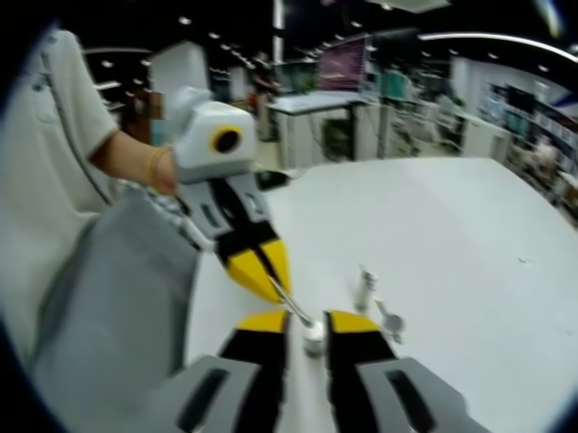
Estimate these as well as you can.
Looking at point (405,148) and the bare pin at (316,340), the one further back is point (405,148).
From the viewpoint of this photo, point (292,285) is 265 millimeters away.
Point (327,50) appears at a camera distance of 640 millimeters.
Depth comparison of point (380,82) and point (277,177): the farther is point (380,82).
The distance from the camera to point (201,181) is 173 millimeters.
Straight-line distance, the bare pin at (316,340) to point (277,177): 402 millimeters.
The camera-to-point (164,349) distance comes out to 192 millimeters.
